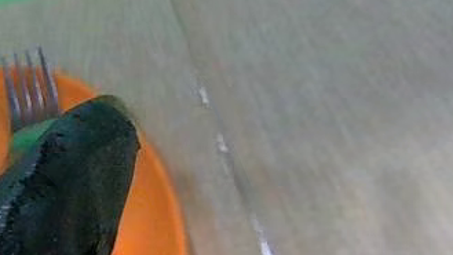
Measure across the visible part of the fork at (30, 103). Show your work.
Real size: about 2.2 cm
Edge pixels: (9, 106), (58, 101)
Apparent size = sqrt((58 - 9)^2 + (106 - 101)^2) = 49 px
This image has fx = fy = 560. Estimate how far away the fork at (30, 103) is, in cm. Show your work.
Depth = focal length * real size / apparent size = 560 * 2.2 / 49 = 25.1 cm
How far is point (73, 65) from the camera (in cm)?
32.1
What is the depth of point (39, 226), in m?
0.067
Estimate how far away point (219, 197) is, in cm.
23.5
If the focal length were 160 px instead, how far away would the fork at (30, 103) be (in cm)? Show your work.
Depth = focal length * real size / apparent size = 160 * 2.2 / 49 = 7.2 cm
